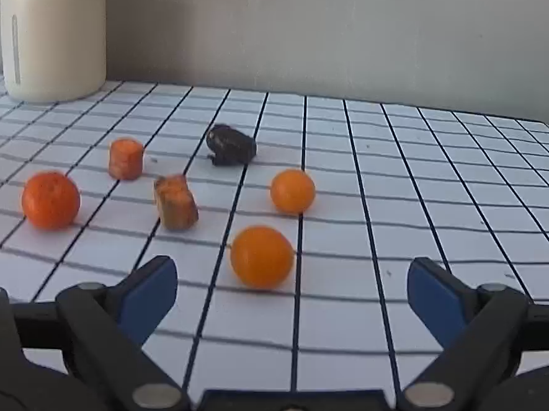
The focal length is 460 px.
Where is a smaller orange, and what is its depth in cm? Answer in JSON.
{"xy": [293, 191], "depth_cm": 31.6}
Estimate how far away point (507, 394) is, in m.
0.054
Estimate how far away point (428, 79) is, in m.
0.601
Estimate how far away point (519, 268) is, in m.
0.281
